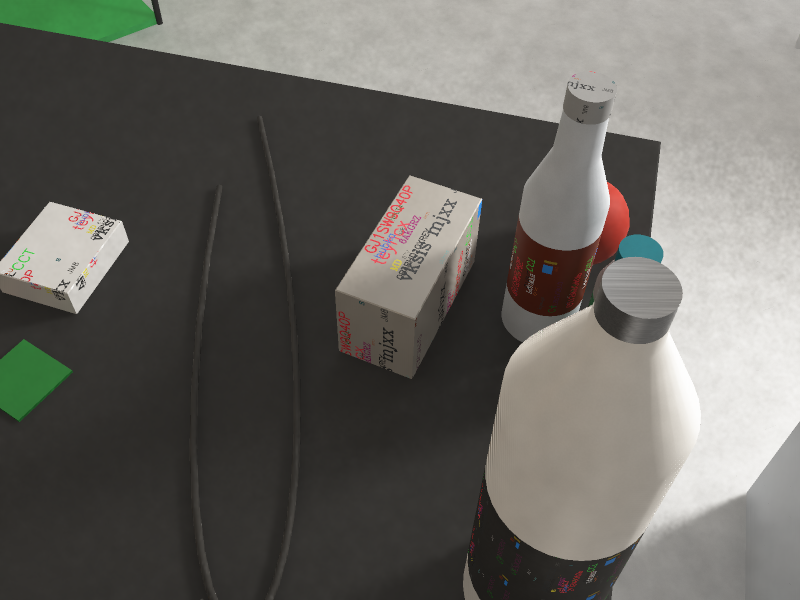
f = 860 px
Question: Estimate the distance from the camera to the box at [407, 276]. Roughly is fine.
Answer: around 25 inches

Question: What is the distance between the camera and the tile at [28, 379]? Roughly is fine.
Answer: around 26 inches

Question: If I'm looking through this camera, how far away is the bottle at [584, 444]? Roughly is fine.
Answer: around 14 inches

